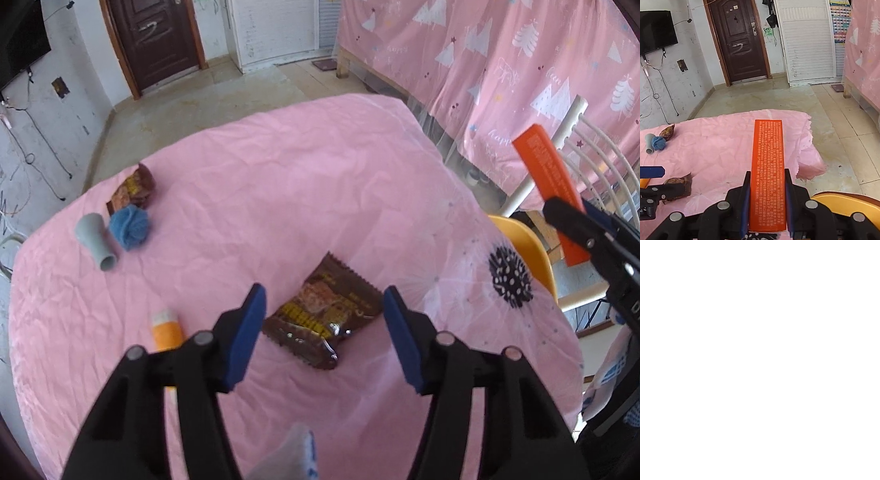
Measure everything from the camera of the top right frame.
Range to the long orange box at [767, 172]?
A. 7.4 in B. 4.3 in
B. 4.3 in
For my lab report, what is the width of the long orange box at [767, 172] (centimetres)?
2.4 cm
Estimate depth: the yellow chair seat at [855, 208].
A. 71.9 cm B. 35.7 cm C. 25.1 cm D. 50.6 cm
C. 25.1 cm
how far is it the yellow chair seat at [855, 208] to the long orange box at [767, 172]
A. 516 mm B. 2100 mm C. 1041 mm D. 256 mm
D. 256 mm
